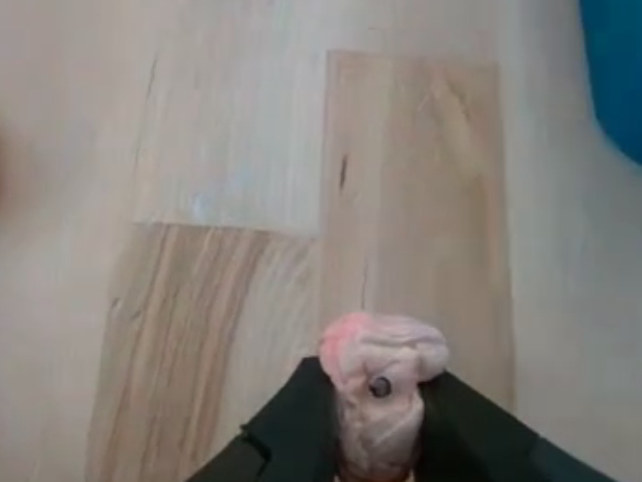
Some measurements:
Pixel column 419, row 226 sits 6 in from the camera.
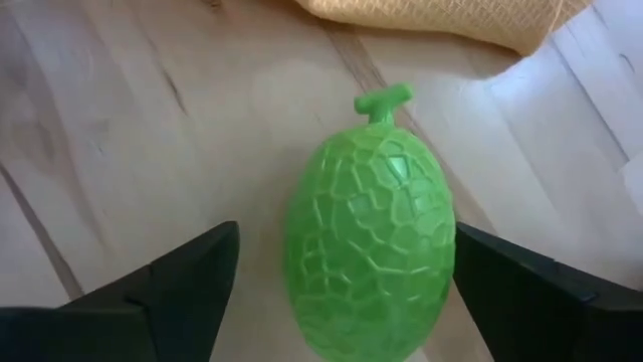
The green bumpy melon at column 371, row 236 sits 3 in from the camera.
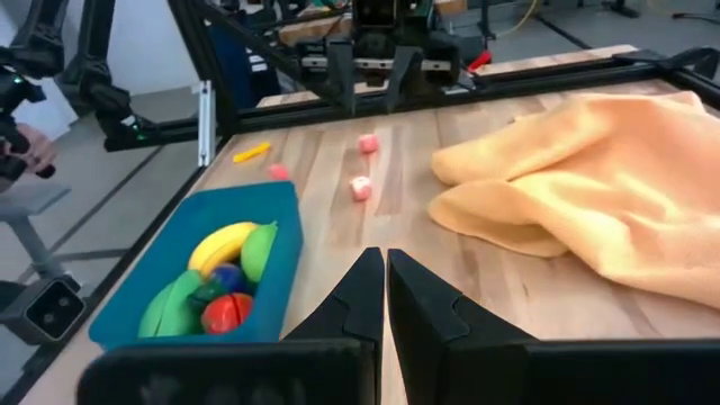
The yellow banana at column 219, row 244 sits 14 in from the camera.
